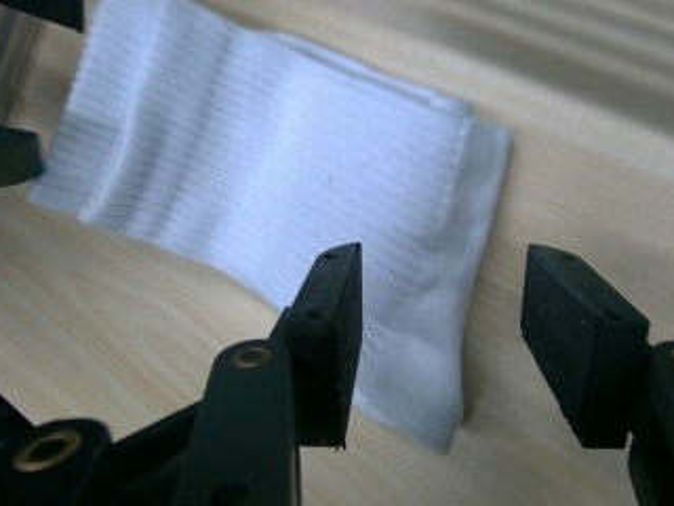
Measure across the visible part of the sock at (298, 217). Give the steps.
True size ≈ 13.3 cm
Opposite edges: (60, 124), (473, 285)
Size in pixels = √((473 − 60)² + (285 − 124)²) = 443 px
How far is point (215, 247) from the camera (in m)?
0.16
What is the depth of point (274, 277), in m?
0.15
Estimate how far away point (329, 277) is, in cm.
8.5
